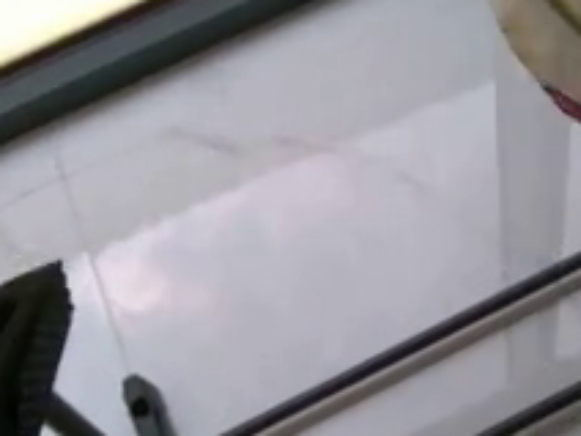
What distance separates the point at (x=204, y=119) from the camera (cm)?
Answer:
106.3 centimetres, roughly.
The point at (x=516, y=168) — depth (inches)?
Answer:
Close to 38.0 inches.
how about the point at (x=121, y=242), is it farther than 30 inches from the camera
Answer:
yes
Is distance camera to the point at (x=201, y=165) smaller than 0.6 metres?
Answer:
no
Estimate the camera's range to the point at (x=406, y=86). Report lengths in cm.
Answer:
Its depth is about 104.4 centimetres.
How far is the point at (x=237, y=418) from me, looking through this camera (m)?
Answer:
Around 0.867 metres.
